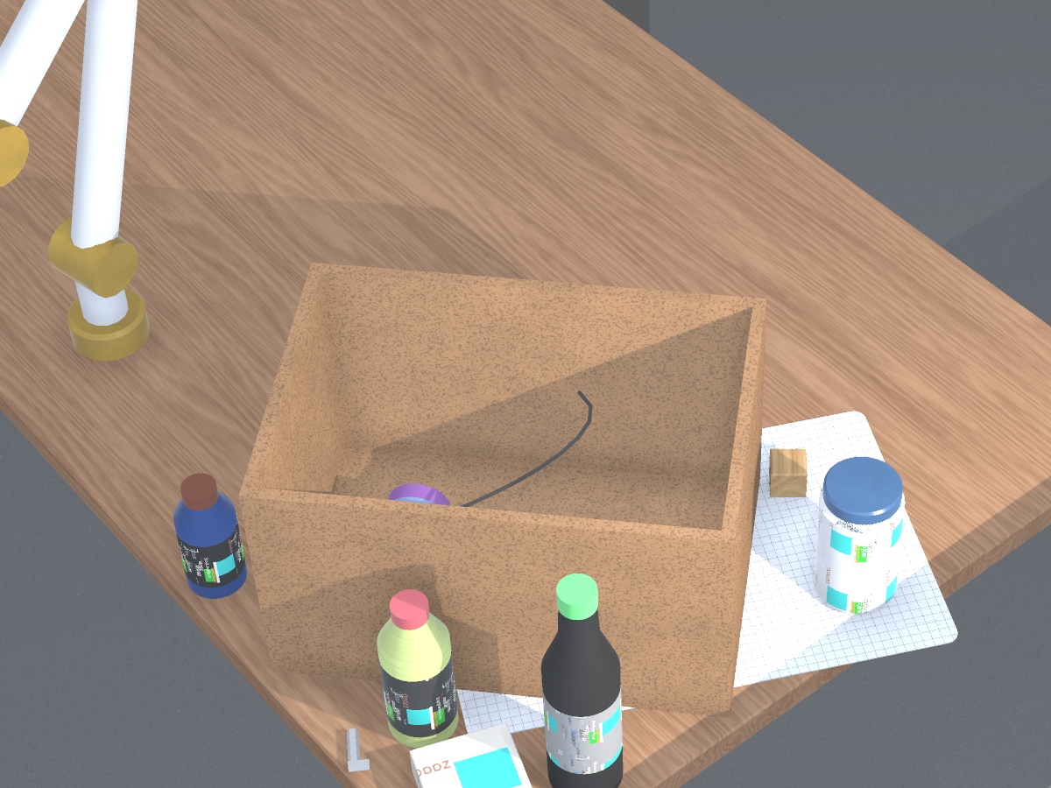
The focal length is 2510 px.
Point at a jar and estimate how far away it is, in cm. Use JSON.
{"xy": [859, 535], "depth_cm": 201.3}
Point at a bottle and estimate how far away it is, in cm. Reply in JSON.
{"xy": [208, 538], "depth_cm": 207.9}
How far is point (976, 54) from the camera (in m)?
3.544
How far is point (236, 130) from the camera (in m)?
2.555
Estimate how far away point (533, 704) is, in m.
2.044
